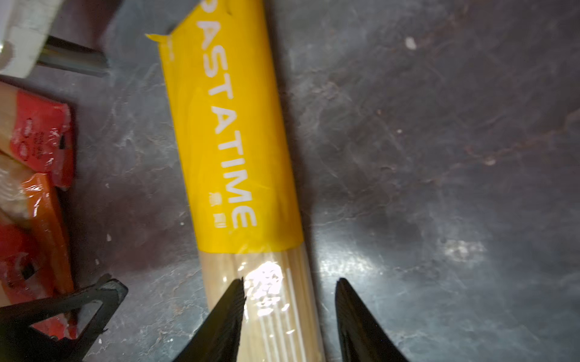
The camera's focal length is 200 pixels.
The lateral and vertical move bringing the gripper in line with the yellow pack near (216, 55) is 1 inch left and 4 inches up.
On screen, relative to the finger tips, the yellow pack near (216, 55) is higher.
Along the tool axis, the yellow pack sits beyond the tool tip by 3 inches.
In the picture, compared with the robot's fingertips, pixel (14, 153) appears higher.
